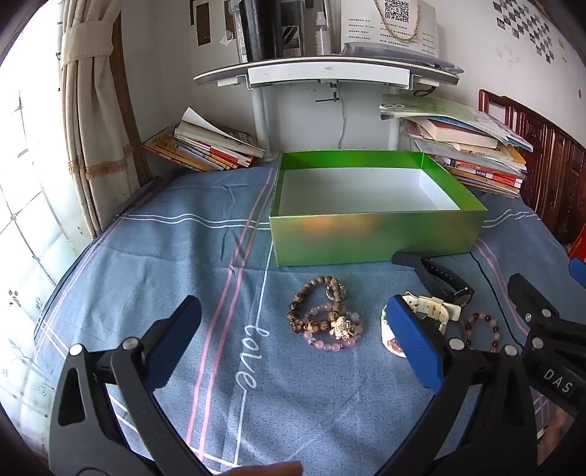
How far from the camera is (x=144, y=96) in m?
0.431

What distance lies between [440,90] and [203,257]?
2.358ft

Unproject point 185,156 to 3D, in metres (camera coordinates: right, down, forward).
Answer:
(-0.272, -0.192, 0.503)

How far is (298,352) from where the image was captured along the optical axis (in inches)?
7.17

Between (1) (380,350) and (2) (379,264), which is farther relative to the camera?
(2) (379,264)

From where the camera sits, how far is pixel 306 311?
21.6 centimetres

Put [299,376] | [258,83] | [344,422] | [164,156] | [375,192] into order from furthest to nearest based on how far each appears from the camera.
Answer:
[164,156], [375,192], [258,83], [299,376], [344,422]

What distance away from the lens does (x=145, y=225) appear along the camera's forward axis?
0.370 m

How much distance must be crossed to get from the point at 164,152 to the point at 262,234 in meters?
0.393

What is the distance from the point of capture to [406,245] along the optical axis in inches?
9.41

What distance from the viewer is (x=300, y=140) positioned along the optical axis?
60.6cm

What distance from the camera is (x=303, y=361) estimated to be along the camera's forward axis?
17.5cm

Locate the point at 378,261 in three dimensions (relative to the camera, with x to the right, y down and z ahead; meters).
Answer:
(0.104, 0.035, 0.258)

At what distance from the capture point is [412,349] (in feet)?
0.243

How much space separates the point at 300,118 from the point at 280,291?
50.1 centimetres

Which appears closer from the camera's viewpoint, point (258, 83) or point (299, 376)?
point (299, 376)

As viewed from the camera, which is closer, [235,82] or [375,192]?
[235,82]

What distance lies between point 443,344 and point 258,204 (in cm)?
35.2

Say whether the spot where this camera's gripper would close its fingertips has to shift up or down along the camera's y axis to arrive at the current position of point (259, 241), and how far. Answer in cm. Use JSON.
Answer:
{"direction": "up", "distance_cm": 2.3}

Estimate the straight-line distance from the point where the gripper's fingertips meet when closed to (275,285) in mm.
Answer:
120

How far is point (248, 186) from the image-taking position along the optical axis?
439 mm

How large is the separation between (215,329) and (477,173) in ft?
1.836

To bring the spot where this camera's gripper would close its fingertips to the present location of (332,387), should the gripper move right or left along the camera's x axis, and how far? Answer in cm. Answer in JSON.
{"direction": "right", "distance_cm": 3.3}

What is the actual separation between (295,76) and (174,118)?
1.636 ft

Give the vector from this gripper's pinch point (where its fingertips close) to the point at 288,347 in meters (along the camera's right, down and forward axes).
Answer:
(-0.003, 0.070, 0.056)

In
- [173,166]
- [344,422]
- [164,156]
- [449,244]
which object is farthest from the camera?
[173,166]

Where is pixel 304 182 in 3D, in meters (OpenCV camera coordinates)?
(0.023, -0.092, 0.404)
